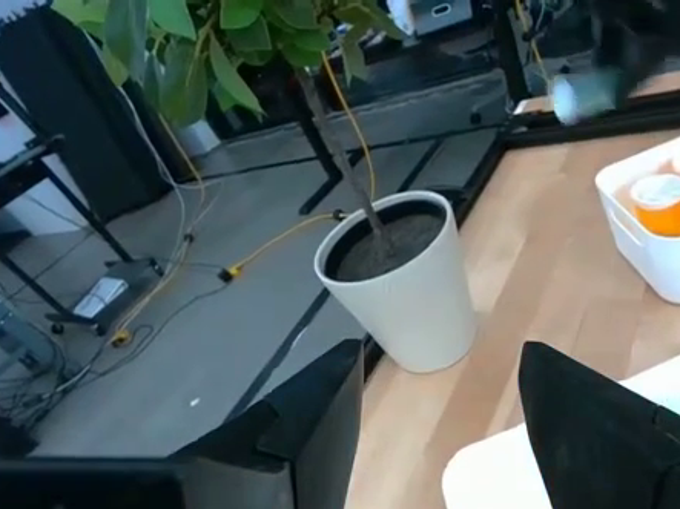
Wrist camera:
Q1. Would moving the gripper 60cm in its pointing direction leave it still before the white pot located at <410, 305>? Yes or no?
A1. No

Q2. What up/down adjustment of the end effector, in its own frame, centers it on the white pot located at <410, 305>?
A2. Down by 10.9cm

